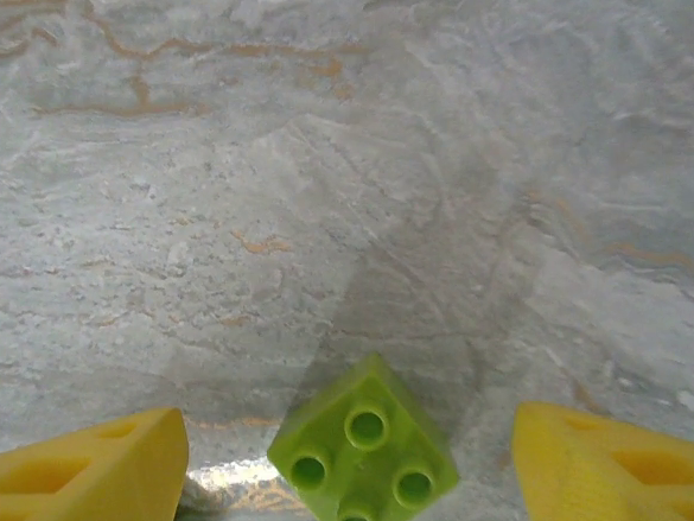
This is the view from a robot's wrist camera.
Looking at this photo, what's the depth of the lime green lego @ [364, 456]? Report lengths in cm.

10.1

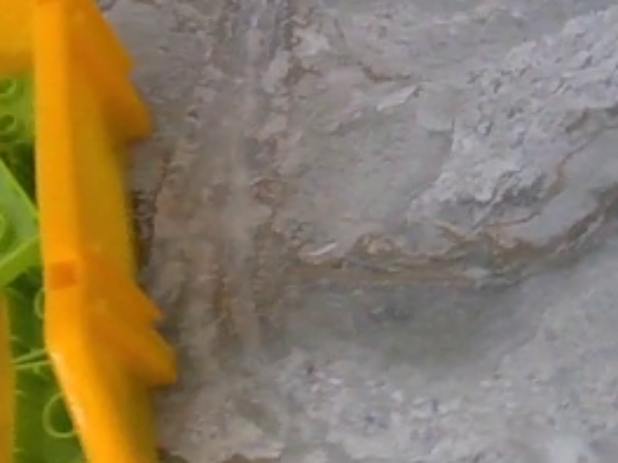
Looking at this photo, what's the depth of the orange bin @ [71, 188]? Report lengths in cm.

22.2

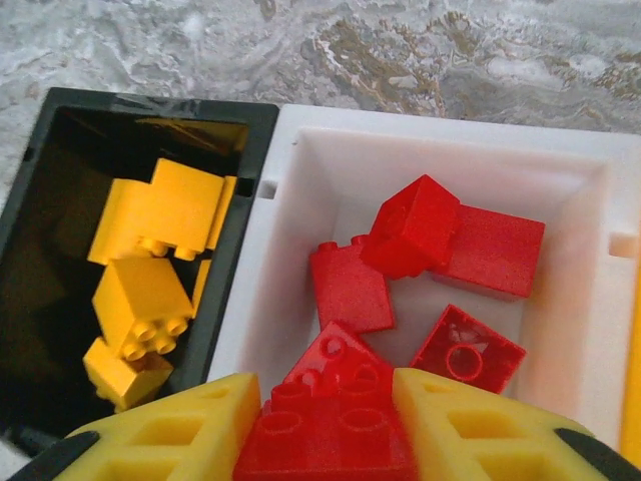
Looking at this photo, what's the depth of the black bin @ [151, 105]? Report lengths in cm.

16.4

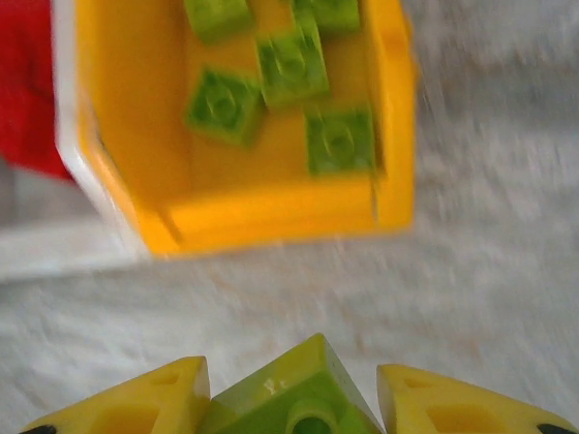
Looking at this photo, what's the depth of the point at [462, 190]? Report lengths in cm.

19.4

